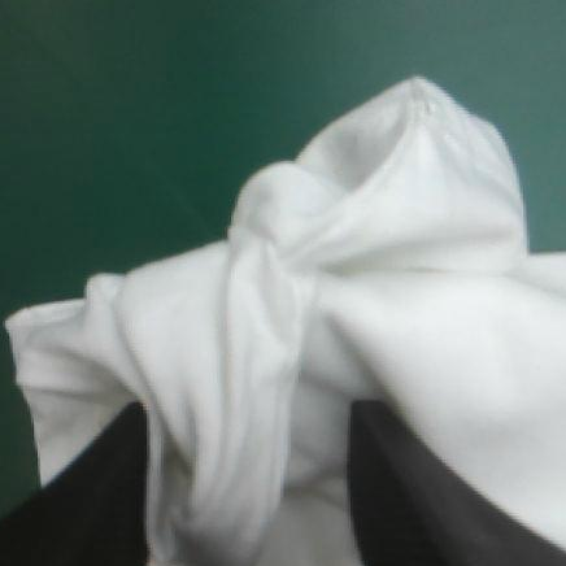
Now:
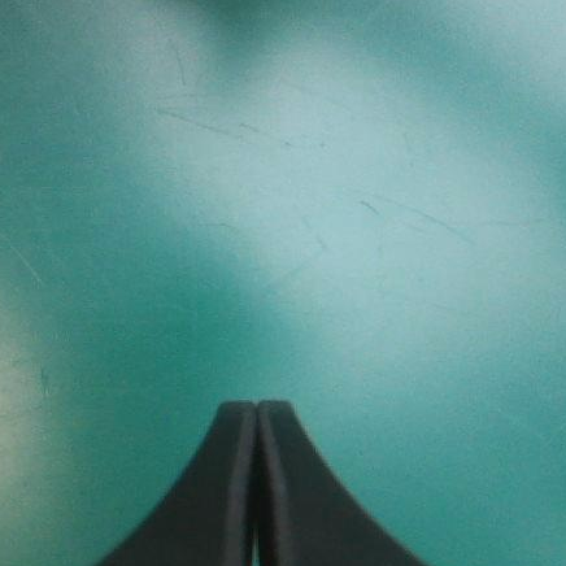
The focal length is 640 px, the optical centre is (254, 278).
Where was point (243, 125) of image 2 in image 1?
out of view
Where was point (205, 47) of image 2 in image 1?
out of view
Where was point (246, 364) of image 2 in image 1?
out of view
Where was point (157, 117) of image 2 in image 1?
out of view
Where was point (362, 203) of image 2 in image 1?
out of view
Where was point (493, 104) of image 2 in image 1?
out of view
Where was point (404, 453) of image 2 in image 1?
out of view
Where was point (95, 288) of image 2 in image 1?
out of view
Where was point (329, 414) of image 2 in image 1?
out of view
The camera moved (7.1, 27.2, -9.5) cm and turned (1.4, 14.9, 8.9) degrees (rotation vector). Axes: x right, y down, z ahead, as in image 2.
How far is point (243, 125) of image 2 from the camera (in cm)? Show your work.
In image 1: out of view, so can't triangulate
Depth by eye ≈ 25.3 cm
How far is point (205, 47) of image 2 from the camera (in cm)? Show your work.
In image 1: out of view, so can't triangulate
Depth by eye ≈ 25.3 cm
